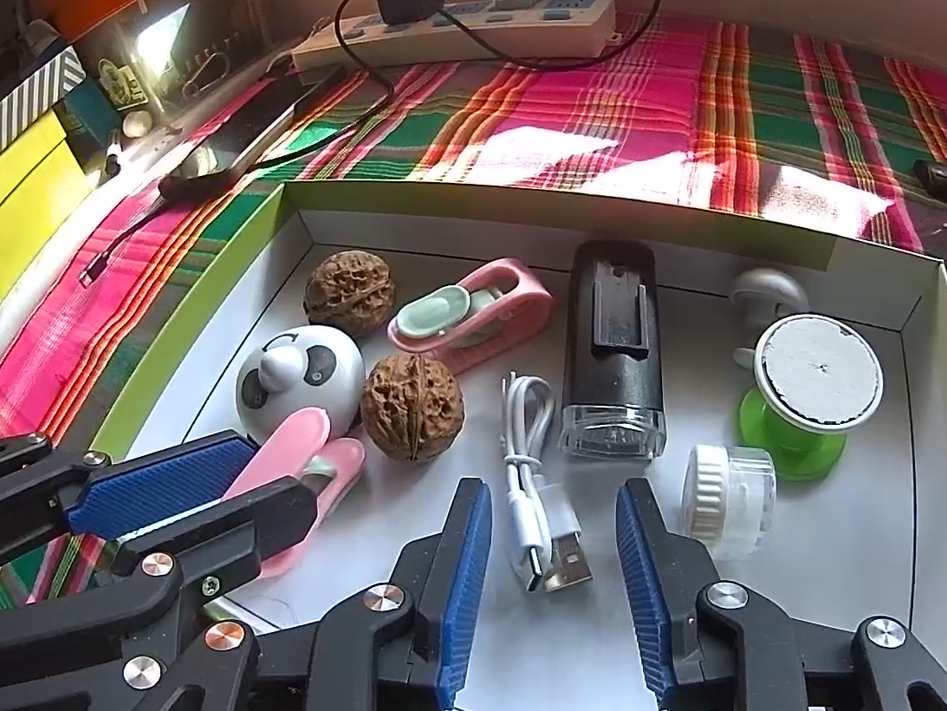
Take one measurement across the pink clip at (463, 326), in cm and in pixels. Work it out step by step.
Physical size ≈ 4.1 cm
Edge pixels: (418, 354), (539, 282)
Size in the image = √((539 − 418)² + (354 − 282)²) = 141 px
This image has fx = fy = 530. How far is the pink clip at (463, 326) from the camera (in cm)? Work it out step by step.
Distance from the camera = focal length × physical size / size in the image = 530 × 4.1 / 141 = 15.4 cm
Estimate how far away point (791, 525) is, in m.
0.125
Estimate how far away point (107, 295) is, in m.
0.226
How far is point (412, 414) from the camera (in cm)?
13.2
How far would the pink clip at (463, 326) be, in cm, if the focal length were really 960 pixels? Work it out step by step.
Distance from the camera = focal length × physical size / size in the image = 960 × 4.1 / 141 = 27.9 cm
